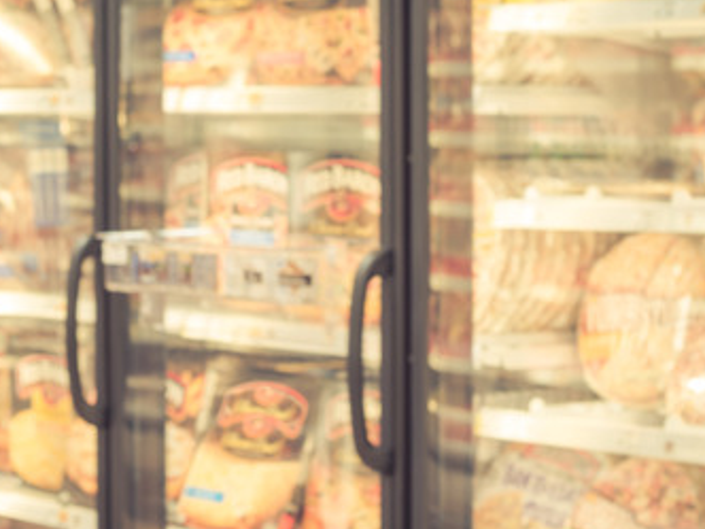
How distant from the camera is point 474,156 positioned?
2529 millimetres

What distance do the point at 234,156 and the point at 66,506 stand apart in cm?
79

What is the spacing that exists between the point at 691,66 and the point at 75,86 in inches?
45.4

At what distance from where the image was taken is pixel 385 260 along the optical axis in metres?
2.45

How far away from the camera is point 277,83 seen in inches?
110

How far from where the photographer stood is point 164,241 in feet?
8.92

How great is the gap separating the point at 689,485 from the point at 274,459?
2.52 feet

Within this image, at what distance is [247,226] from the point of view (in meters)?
2.80

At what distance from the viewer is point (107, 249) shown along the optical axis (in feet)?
9.08

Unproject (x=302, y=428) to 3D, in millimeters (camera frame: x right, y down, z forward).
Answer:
(-94, 307, 2837)

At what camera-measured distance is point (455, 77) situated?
2490 millimetres

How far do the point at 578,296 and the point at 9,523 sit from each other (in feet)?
4.96

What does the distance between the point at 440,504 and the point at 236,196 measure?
713 mm

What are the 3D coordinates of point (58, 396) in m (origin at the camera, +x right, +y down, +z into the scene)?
(-0.63, 0.28, 3.17)

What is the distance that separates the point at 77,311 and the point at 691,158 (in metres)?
1.21

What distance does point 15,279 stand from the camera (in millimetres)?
3168

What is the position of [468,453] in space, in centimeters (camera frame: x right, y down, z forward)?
(19, 31, 250)

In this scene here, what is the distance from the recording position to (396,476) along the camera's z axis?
2494 millimetres
